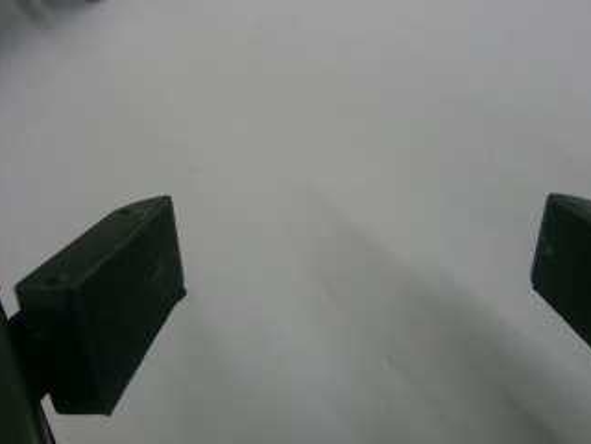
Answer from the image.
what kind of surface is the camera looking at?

a plain, pale grey-white surface

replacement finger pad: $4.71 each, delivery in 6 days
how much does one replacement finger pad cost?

a replacement finger pad costs $4.71.

Which one is closer to the lens, point (98, 87) or point (170, 184), in this image?

point (170, 184)

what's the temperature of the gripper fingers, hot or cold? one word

unknown

Depth to point (207, 224), please. Answer in millimetres.

176 mm

distance camera the white tabletop @ (351, 147)
Answer in millimetres.

173 mm

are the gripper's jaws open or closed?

open

What's the distance to point (54, 113) from the camera position? Answer in millimetres.

255 mm

